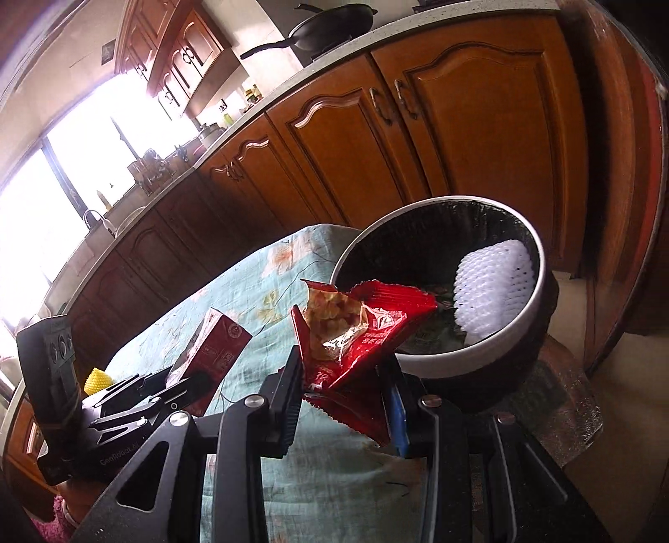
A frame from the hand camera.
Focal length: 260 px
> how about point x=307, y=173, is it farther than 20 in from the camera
Yes
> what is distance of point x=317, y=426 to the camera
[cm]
Approximately 17.2 cm
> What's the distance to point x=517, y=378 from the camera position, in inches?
Approximately 6.2 in
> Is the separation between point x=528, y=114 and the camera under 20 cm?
No
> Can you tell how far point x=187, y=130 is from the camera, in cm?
Approximately 160.2 cm
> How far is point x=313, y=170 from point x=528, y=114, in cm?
Approximately 71.1 cm
